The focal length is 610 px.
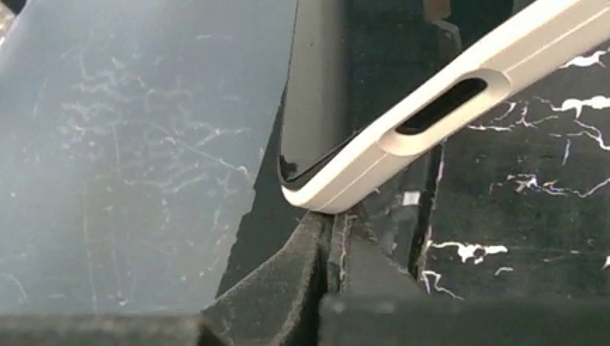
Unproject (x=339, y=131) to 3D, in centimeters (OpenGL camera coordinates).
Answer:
(0.7, 0.8, -11.5)

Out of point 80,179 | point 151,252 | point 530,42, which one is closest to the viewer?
point 530,42

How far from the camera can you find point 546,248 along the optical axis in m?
0.310

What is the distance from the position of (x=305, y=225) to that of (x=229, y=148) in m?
0.325

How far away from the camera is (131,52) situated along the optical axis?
0.560 m

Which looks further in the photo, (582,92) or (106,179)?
(106,179)

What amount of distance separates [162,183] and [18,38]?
32.0cm

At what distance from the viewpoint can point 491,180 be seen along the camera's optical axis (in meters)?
0.342

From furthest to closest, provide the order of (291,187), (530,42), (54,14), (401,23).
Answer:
1. (54,14)
2. (291,187)
3. (401,23)
4. (530,42)

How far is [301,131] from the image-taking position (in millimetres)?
132

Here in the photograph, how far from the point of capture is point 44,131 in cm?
55.7

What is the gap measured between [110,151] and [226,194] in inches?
5.27

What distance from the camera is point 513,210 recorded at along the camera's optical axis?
12.90 inches

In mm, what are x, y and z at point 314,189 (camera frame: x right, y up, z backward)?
(2, -3, -122)

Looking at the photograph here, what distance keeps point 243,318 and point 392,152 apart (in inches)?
1.59

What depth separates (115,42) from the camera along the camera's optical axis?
0.580 m

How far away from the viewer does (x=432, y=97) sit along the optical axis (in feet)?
0.297

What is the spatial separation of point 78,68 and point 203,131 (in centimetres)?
19.1

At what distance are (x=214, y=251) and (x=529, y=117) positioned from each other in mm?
215

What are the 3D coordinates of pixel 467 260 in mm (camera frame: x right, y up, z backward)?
(88, -47, -326)

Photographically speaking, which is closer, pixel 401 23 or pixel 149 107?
pixel 401 23

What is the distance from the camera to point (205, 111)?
18.75 inches

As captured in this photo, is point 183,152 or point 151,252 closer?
point 151,252
